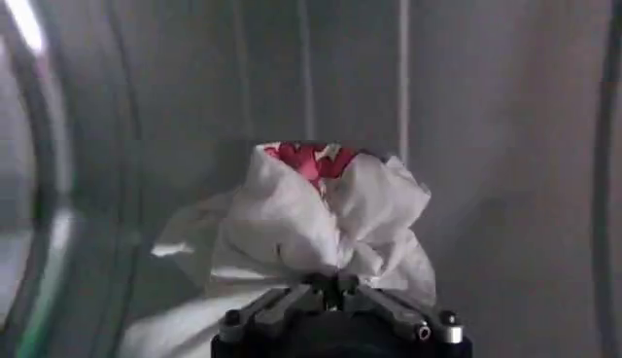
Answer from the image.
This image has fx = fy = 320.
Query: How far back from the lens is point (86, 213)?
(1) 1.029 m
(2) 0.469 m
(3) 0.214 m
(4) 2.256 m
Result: (3) 0.214 m
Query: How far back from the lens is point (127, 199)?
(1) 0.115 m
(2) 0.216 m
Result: (2) 0.216 m
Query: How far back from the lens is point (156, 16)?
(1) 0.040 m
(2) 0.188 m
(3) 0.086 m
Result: (2) 0.188 m
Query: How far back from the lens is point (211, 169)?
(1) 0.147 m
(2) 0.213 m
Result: (2) 0.213 m
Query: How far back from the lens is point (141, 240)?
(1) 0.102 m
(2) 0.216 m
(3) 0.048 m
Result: (2) 0.216 m
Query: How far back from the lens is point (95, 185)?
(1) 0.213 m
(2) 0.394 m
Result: (1) 0.213 m
